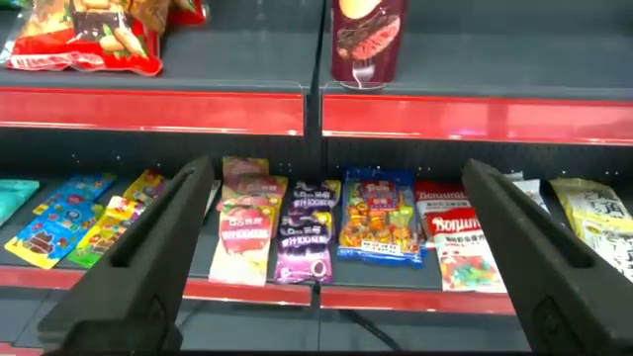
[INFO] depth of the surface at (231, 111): 12.4 inches
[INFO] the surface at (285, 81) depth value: 12.7 inches
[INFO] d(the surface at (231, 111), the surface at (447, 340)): 36.1 inches
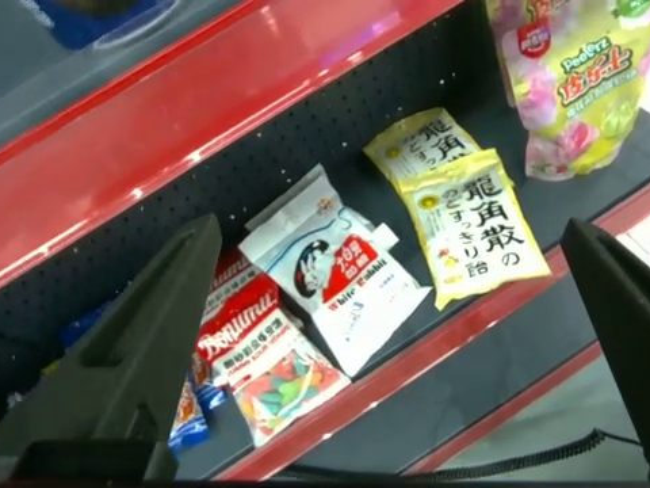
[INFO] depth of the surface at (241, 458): 20.1 inches
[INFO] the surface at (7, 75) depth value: 7.2 inches
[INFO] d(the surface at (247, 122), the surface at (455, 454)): 33.1 inches
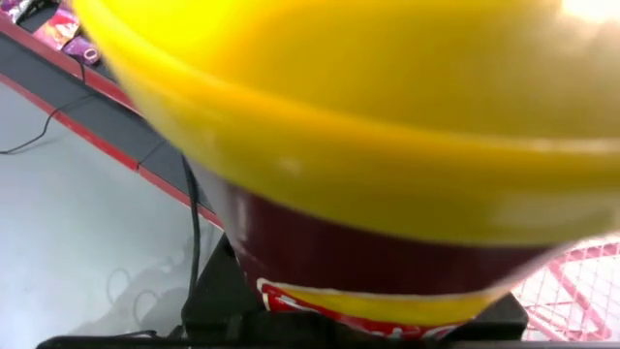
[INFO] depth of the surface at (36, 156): 49.1 inches
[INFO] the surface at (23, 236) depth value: 43.7 inches
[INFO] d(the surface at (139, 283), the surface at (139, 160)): 16.5 inches
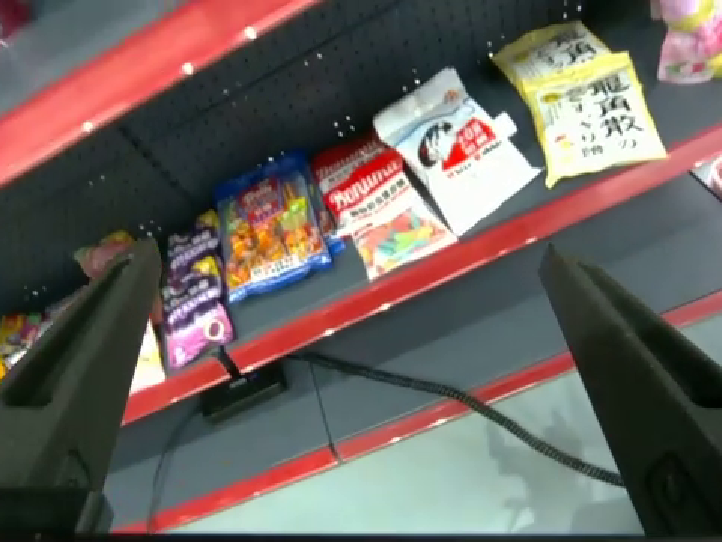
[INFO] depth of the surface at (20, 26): 17.7 inches
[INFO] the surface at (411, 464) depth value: 40.1 inches
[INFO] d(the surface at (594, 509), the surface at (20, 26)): 43.5 inches
